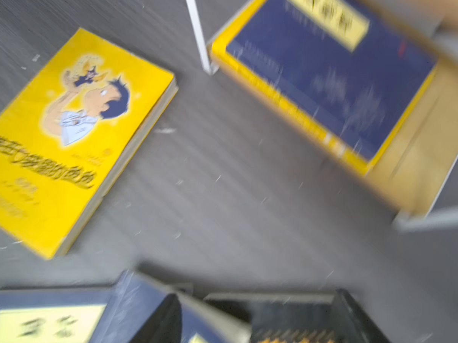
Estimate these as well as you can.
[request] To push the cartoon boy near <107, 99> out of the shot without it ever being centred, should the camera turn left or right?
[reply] right
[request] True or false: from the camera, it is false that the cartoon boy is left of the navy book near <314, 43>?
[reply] false
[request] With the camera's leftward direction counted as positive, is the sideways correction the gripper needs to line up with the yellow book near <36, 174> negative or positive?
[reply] positive
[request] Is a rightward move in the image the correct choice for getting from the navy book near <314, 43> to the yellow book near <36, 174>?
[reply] no
